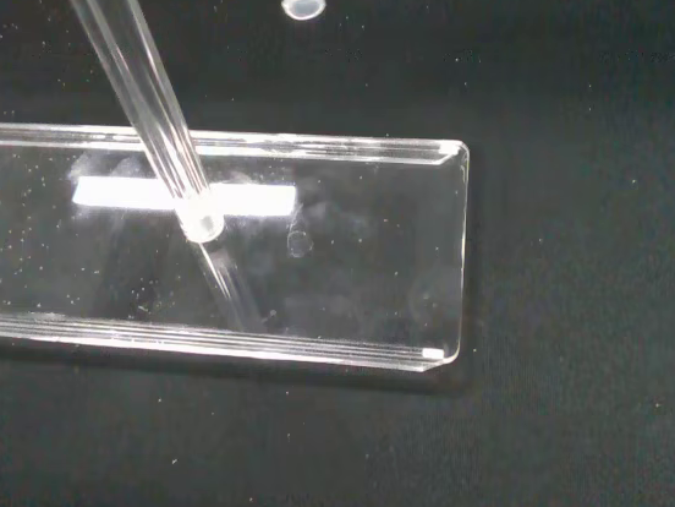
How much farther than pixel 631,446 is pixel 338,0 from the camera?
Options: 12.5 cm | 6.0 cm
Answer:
12.5 cm
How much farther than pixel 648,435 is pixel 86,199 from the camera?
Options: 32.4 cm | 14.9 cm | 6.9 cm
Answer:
6.9 cm
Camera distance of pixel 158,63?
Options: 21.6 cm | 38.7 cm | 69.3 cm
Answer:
21.6 cm
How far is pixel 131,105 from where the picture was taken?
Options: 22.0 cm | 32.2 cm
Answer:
22.0 cm
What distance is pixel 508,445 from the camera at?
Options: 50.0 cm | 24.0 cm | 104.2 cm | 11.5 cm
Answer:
24.0 cm
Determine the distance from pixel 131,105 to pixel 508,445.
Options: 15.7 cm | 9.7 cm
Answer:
15.7 cm
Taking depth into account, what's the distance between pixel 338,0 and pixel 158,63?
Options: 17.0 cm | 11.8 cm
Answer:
17.0 cm
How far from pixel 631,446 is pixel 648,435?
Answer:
0.7 cm
